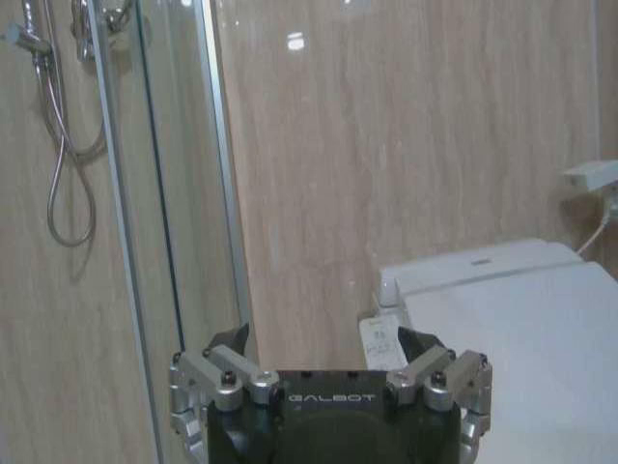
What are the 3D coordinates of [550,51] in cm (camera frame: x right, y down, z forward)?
(70.4, -40.3, 89.9)

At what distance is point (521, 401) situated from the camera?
470 mm

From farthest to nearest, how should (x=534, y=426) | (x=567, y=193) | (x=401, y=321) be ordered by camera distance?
(x=567, y=193)
(x=401, y=321)
(x=534, y=426)

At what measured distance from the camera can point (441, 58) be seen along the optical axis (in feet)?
3.045

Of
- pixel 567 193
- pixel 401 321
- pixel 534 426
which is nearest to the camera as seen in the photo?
pixel 534 426

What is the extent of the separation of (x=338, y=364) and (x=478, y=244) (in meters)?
0.506

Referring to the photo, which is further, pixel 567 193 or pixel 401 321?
pixel 567 193

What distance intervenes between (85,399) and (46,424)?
0.141m

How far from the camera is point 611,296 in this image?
557mm

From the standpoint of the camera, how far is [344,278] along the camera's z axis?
959 mm

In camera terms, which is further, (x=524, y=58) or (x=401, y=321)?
(x=524, y=58)

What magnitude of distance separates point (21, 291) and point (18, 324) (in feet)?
0.257

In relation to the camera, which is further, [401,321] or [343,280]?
[343,280]

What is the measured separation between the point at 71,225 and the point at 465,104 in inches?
48.43

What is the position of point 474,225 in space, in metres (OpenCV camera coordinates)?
(0.495, -0.023, 0.934)

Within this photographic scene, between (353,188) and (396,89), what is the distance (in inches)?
10.20

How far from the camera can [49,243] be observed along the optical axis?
96.2 cm

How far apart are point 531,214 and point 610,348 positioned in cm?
47.0

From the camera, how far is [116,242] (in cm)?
94.9

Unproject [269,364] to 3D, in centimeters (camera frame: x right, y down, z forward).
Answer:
(-12.6, 29.9, 96.3)

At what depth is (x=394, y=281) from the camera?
78.1 cm

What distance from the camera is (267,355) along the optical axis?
964 millimetres

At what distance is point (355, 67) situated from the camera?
946mm
